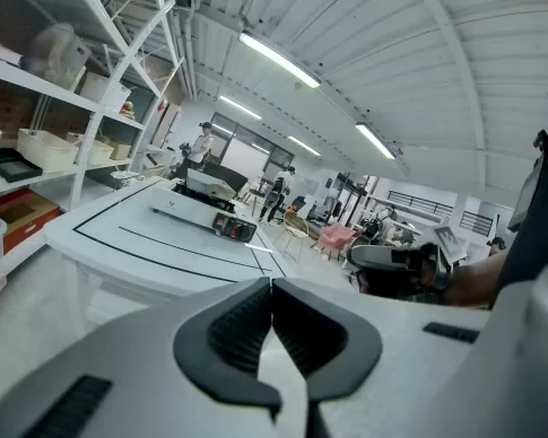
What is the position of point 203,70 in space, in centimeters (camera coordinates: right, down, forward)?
(-164.3, -339.8, 289.0)

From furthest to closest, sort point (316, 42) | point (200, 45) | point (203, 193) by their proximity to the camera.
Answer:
point (200, 45)
point (316, 42)
point (203, 193)

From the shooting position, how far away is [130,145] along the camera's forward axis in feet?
4.969

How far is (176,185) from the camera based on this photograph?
47.7cm

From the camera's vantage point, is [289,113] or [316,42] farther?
[289,113]

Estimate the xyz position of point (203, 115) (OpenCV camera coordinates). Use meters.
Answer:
(-2.114, -3.054, 4.297)

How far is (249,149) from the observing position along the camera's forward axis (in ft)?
15.382

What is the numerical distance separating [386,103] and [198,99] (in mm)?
4933

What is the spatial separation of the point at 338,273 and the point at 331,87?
3.320m

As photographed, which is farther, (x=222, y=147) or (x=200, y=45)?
(x=222, y=147)

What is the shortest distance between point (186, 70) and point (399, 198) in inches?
234.40

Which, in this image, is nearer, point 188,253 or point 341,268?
point 188,253

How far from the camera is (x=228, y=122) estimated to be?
4455 mm

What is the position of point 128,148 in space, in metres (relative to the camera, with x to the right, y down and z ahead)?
(-1.530, -0.695, 1.350)

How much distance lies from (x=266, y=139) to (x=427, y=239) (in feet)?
16.595

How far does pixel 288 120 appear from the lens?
13.239ft

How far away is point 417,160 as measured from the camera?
2.912 meters

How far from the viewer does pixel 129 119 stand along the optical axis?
109.5 cm

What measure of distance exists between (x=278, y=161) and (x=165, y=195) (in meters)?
4.634

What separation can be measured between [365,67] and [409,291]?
2590 mm

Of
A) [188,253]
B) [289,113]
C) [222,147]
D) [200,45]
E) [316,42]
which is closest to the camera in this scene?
[188,253]

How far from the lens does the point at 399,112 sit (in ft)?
6.488

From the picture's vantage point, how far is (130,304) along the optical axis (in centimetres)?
21.6
